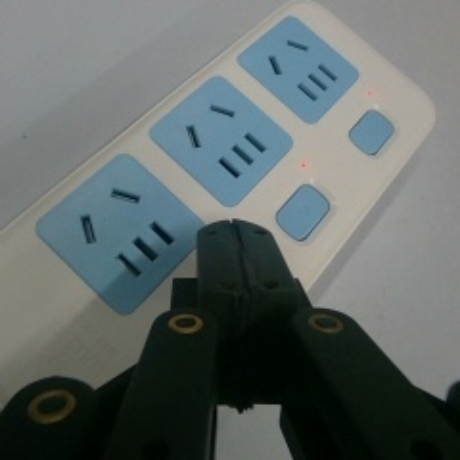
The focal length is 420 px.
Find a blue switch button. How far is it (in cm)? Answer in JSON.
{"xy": [305, 207], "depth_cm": 12.6}
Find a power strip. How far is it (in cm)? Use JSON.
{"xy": [275, 146], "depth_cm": 13.0}
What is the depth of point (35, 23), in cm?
16.3
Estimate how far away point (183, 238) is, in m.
0.115
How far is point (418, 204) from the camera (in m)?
0.171
